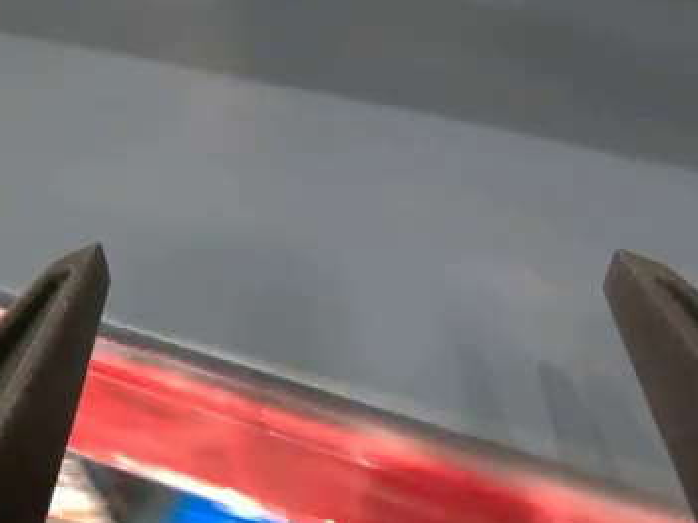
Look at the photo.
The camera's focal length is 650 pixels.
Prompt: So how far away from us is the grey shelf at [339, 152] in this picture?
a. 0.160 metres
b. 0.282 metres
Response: b. 0.282 metres

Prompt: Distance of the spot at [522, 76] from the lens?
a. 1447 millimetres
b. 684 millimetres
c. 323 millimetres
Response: c. 323 millimetres

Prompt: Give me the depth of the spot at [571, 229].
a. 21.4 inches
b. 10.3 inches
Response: b. 10.3 inches

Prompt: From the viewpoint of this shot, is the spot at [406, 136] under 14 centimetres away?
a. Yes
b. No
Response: b. No

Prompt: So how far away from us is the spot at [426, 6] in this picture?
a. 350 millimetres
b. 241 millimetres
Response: a. 350 millimetres

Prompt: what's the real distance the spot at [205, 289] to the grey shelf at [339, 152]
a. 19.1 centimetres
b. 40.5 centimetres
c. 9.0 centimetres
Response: c. 9.0 centimetres

